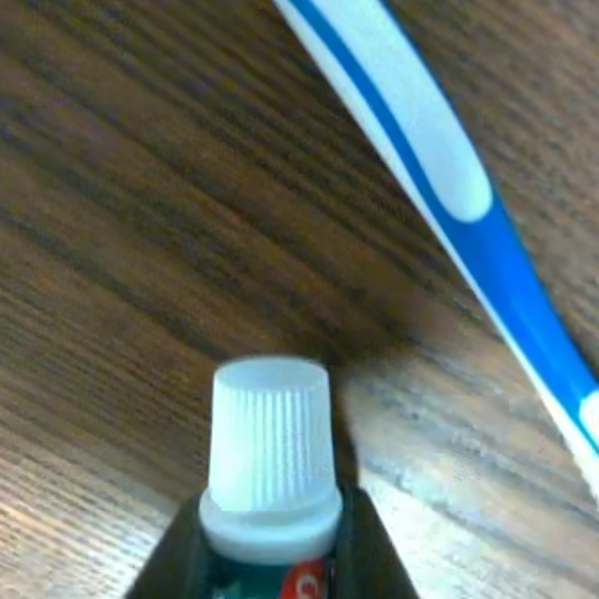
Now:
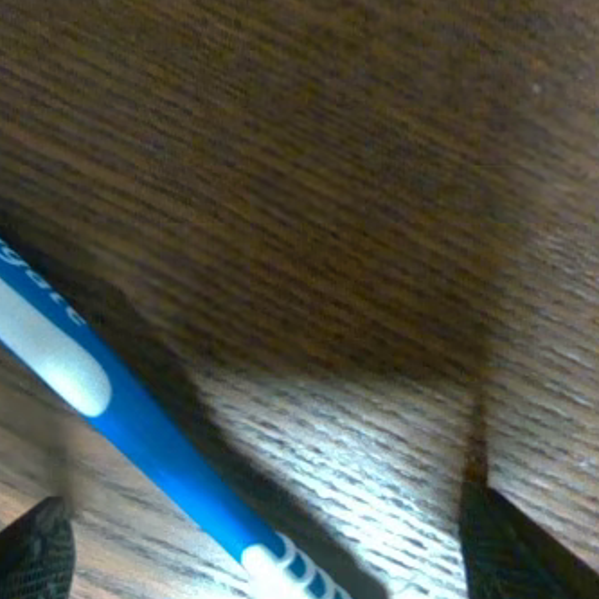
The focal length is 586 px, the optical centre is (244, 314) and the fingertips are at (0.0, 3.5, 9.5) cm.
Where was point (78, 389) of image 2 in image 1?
[461, 185]
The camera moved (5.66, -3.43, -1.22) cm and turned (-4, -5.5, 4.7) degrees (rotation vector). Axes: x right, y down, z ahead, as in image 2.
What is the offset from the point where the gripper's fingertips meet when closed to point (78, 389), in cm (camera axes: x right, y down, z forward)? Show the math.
Match in image 1: (461, 185)
Lens distortion: small
Corrected for the turn = (461, 185) rotated by (4, 5.5, -4.7) degrees = (519, 114)
Shift in x = 519 − 78 = 441 px
Pixels from centre = 519 − 244 = 275 px
Depth = (focal length × move right − pixels from centre × move ahead) / shift = (586 × 5.66 − 275 × (-1.22)) / 441 = (3316.76 − (-335.5)) / 441 = 3652.26 / 441 = 8.3 cm
Right of the camera = (x − centre x) × depth / focal length = (78 − 244) × 8.3 / 586 = -2.4 cm
Down from the camera = (y − centre y) × depth / focal length = (389 − 314) × 8.3 / 586 = 1.1 cm
Offset = (right, down, depth) − fingertips = (-2.4, 1.1, 8.3) − (0.0, 3.5, 9.5) = (-2.4, -2.4, -1.2) cm
Between the fingers? no
